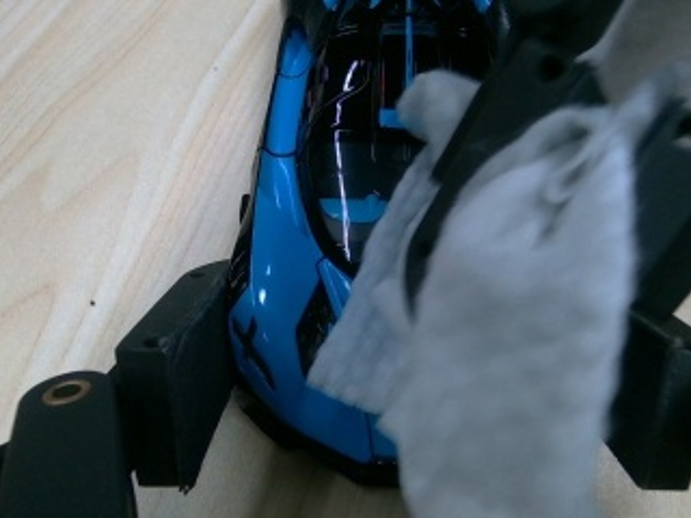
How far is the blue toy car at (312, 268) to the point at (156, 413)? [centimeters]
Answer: about 3.2 cm
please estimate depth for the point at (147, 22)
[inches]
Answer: about 6.1 in
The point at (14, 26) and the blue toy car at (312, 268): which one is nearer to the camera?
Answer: the blue toy car at (312, 268)
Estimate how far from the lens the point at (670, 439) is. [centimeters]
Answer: about 6.3 cm
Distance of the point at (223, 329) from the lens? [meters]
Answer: about 0.079 m
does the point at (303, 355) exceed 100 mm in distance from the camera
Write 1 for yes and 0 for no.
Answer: 0
